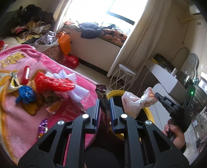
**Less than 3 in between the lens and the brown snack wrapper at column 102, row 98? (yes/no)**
no

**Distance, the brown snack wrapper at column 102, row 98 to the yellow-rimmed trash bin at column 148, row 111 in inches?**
Roughly 14.2 in in a straight line.

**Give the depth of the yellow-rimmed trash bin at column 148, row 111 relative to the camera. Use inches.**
About 13.9 in.

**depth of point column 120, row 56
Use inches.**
Looks like 46.5 in.

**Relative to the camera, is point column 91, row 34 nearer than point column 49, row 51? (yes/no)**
no

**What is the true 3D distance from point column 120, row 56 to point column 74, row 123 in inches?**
My estimate is 48.6 in.

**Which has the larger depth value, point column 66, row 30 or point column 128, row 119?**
That's point column 66, row 30.

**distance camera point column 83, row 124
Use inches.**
It's about 2.6 in away.

